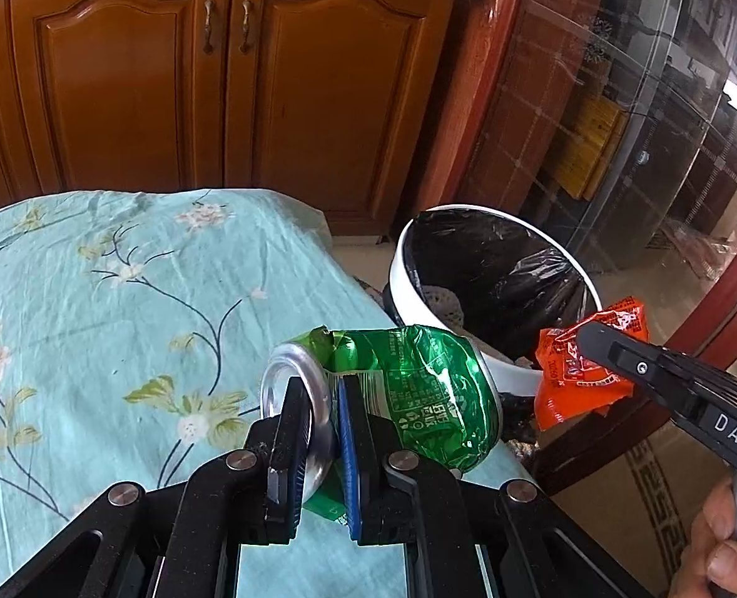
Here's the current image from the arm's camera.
Q: please estimate depth for the light blue floral cloth at pixel (55,285)
No need to be exact. Answer in a sentence.
A: From the lens, the light blue floral cloth at pixel (55,285) is about 24 cm away.
Q: Which is farther away in this picture, the point at (171,240) or the crushed green can at pixel (420,390)? Answer in a sentence.
A: In terms of distance to the camera, between the point at (171,240) and the crushed green can at pixel (420,390) the larger belongs to the point at (171,240).
Q: From the viewpoint of this shot, is the point at (307,295) under 40 cm away?
A: yes
Q: The point at (150,427) — depth? No need to be exact. Answer in a sentence.
A: From the lens, the point at (150,427) is about 19 cm away.
Q: Kindly provide the distance between the light blue floral cloth at pixel (55,285) and the point at (46,475). No need to be exact. Answer in a sentence.
A: The real-world distance between the light blue floral cloth at pixel (55,285) and the point at (46,475) is approximately 16 cm.
